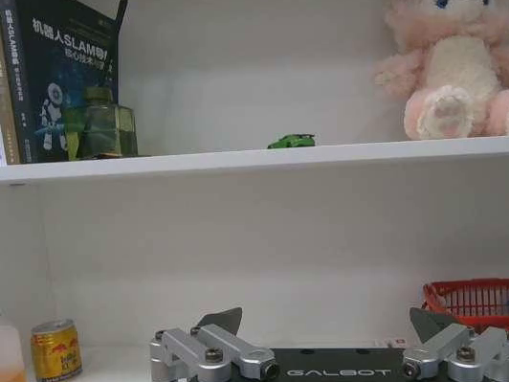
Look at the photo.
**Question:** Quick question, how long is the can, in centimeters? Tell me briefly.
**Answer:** around 9.6 centimeters

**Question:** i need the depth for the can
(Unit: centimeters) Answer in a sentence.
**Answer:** The depth is 59.2 centimeters.

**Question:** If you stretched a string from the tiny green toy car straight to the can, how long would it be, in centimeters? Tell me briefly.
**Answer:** About 49.7 centimeters.

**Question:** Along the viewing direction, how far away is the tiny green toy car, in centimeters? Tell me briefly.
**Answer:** Somewhere near 49.3 centimeters.

